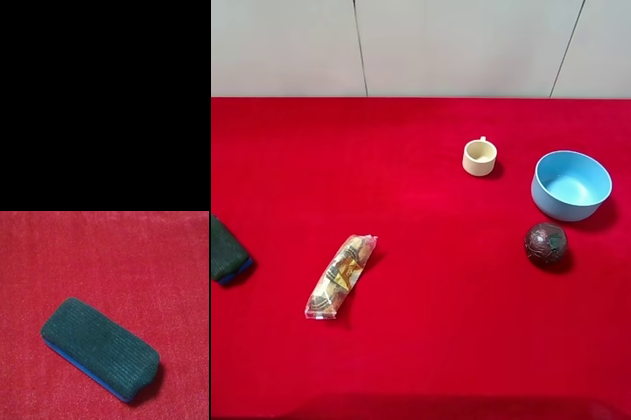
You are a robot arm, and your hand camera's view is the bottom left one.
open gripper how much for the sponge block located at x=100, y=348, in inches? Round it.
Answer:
Best guess: 2in.
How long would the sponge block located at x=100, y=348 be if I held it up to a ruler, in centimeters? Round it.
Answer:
My estimate is 12cm.
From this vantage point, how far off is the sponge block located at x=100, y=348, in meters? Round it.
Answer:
Depth: 0.37m.
